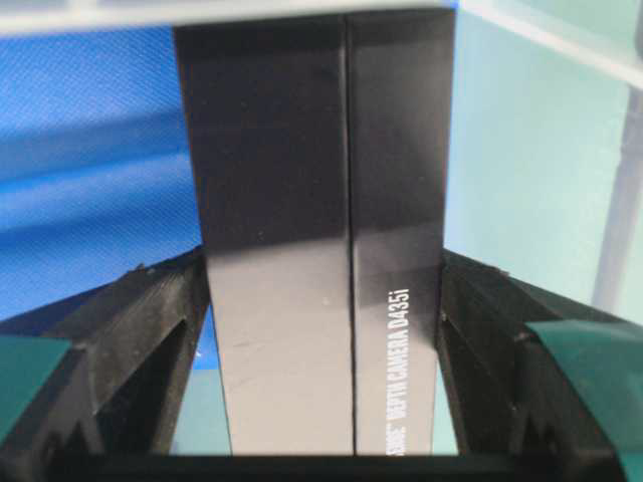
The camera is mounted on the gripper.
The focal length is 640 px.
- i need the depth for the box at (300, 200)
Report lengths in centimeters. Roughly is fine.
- 13 cm.
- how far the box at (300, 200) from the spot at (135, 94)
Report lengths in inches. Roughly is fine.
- 4 in.
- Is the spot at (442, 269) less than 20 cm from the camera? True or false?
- True.
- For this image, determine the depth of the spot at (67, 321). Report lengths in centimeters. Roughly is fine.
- 11 cm.
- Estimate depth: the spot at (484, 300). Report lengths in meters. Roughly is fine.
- 0.12 m.
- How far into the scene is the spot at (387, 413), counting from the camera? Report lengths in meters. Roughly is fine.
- 0.16 m.
